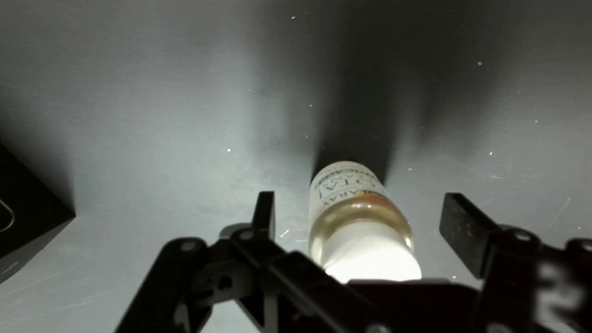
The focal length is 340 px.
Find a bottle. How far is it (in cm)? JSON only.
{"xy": [360, 241], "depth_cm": 13.1}
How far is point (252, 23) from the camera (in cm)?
21.4
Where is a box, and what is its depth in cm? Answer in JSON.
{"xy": [35, 215], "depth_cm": 22.6}
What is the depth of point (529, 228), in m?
0.24
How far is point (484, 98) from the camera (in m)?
0.22
